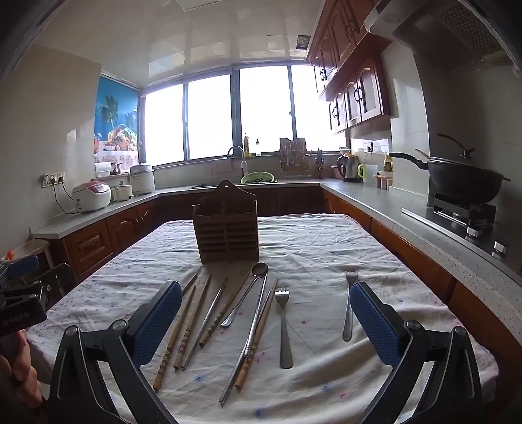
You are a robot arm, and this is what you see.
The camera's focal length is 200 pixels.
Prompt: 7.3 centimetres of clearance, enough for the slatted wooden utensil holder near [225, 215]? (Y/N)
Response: N.

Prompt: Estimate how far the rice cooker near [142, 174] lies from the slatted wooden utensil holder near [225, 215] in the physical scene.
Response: 171.3 centimetres.

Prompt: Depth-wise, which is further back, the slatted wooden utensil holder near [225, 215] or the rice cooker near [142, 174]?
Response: The rice cooker.

